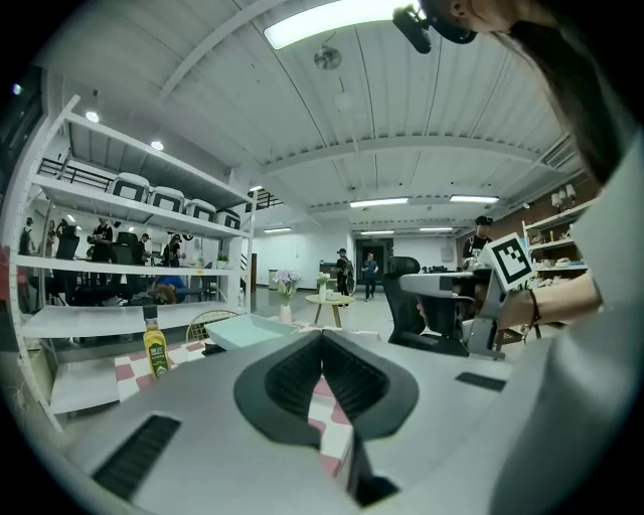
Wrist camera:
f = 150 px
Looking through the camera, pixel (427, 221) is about 4480 mm away.
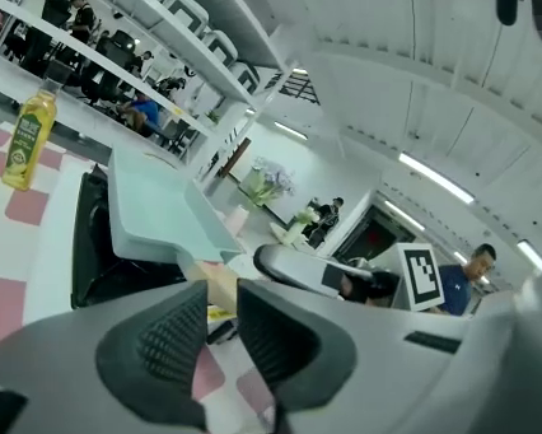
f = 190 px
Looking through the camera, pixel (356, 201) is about 4457 mm away.
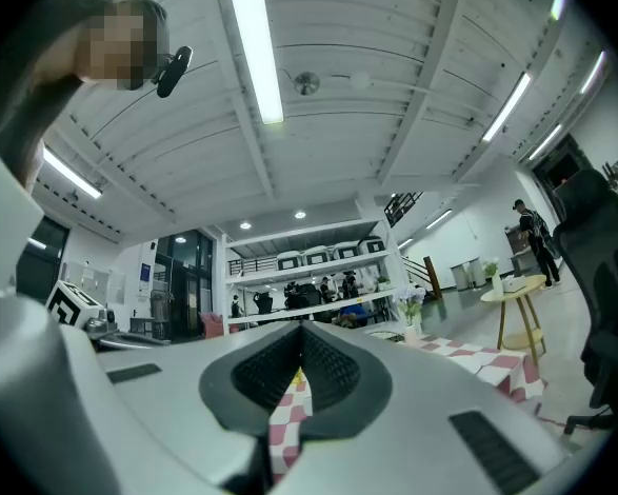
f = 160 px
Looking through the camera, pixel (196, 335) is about 4513 mm away.
